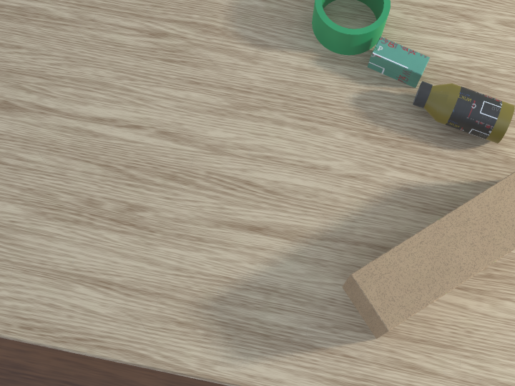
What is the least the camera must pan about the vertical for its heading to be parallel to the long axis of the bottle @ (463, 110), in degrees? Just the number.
68
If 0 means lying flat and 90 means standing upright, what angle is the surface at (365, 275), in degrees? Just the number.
0
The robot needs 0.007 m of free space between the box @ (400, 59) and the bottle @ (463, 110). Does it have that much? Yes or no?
No
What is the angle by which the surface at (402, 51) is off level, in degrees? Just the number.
0
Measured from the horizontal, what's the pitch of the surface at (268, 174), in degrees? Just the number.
0
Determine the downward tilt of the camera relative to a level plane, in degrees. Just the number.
71
